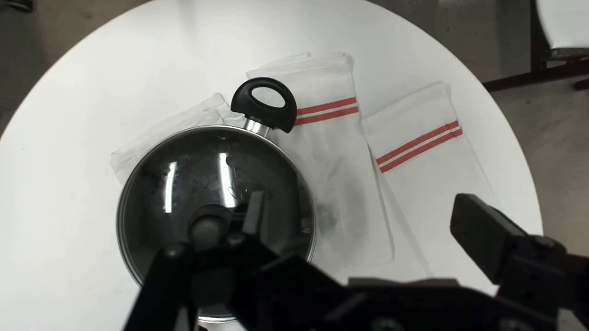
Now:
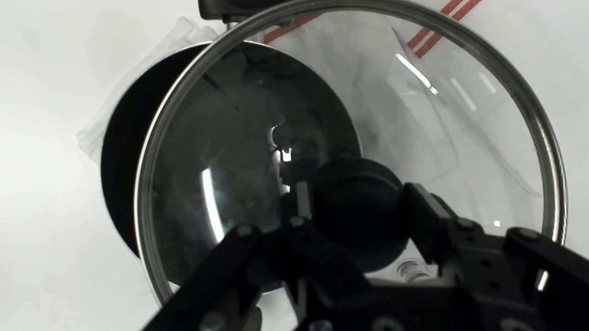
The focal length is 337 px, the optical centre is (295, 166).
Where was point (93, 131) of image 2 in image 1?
[124, 155]
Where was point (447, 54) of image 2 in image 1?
[404, 175]
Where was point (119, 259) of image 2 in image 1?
[107, 257]
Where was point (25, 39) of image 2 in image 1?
[99, 76]
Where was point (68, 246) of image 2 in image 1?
[71, 235]
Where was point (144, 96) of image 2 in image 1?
[173, 151]
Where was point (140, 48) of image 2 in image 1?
[180, 106]
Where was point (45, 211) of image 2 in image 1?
[64, 203]
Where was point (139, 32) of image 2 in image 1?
[183, 95]
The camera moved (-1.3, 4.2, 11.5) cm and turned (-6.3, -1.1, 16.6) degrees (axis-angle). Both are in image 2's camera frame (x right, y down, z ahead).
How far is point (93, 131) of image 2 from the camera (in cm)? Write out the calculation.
In image 1: (124, 155)
Lens distortion: small
Corrected for the turn = (124, 155) rotated by (6.3, 1.1, -16.6) degrees = (130, 167)
Disparity in x = 130 - 93 = 37 px
Pixels from centre = 130 - 295 = -165 px
Depth = (focal length * move right - pixels from centre * move ahead) / disparity = (337 * (-1.3) - (-165) * 11.5) / 37 = (-438.1 - (-1897.5)) / 37 = 1459.4 / 37 = 39.4 cm
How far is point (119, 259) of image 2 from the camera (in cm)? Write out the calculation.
In image 1: (107, 257)
Lens distortion: small
Corrected for the turn = (107, 257) rotated by (6.3, 1.1, -16.6) degrees = (148, 265)
Disparity in x = 148 - 119 = 29 px
Pixels from centre = 148 - 295 = -147 px
Depth = (focal length * move right - pixels from centre * move ahead) / disparity = (337 * (-1.3) - (-147) * 11.5) / 29 = (-438.1 - (-1690.5)) / 29 = 1252.4 / 29 = 43.2 cm
